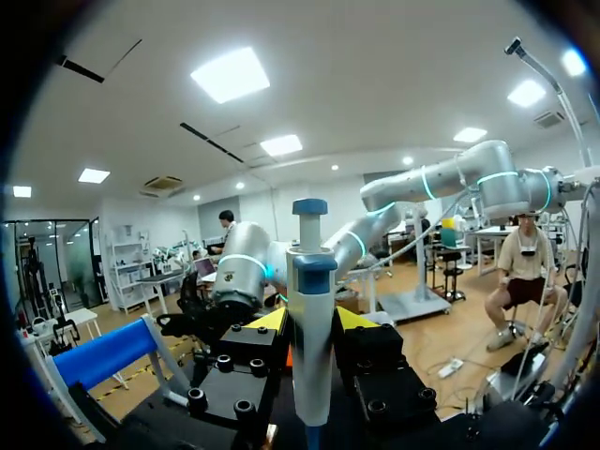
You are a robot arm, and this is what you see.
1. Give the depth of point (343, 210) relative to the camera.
5.26 meters from the camera.
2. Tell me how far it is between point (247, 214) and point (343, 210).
roughly 2.78 meters
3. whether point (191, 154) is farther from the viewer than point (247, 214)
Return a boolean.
false
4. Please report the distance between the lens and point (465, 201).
About 4.48 meters.
